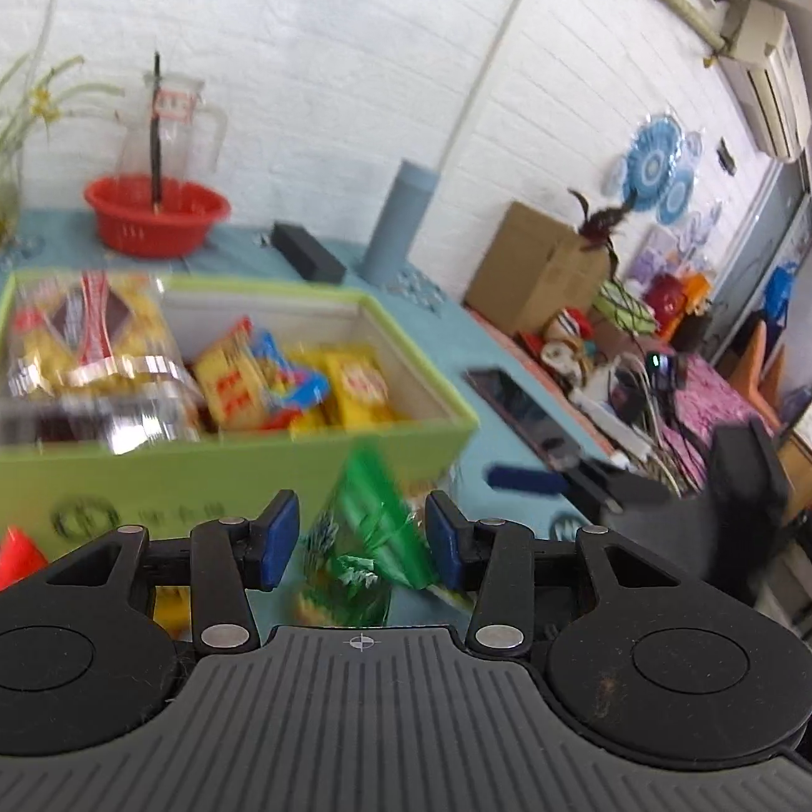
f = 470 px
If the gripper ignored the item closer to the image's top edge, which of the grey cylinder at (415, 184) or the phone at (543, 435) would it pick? The phone
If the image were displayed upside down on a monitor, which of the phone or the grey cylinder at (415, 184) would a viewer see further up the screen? The phone
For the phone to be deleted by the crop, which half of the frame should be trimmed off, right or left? Right
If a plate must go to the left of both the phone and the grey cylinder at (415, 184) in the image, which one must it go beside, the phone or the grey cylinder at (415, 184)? The grey cylinder
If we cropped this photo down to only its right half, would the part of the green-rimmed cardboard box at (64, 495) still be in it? No
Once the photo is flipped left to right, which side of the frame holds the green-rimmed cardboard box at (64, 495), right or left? Right
